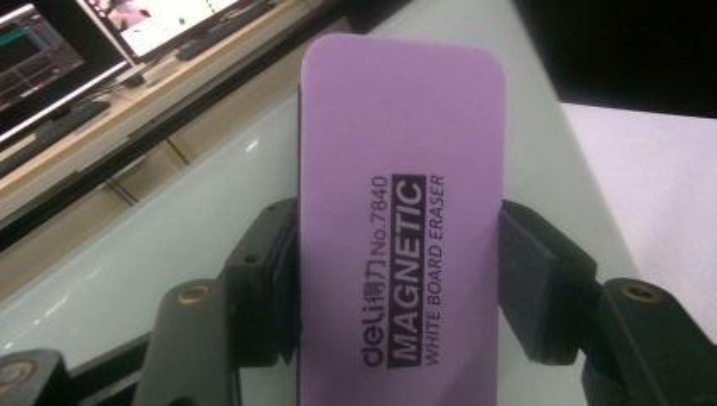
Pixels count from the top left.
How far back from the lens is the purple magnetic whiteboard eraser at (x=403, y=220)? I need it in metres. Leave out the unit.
0.078

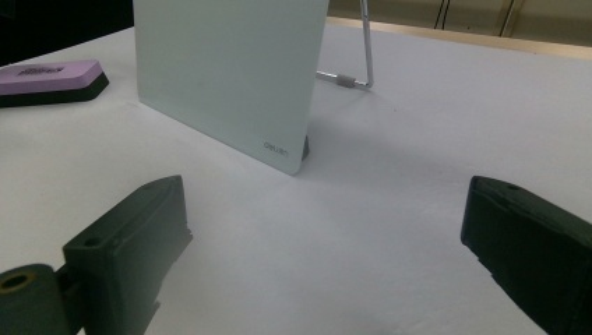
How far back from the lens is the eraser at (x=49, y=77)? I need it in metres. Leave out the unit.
0.313

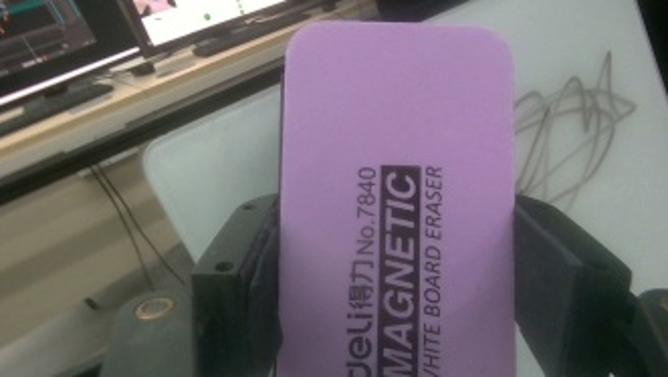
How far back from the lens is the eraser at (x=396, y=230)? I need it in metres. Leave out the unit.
0.080

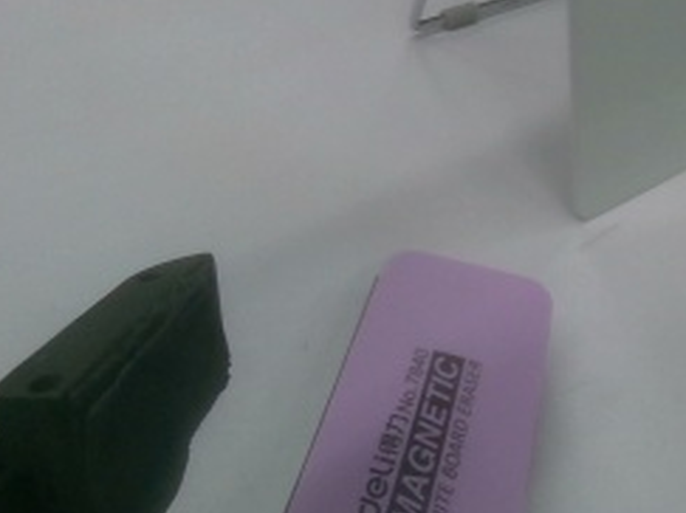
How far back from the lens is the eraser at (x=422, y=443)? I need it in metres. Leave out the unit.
0.146

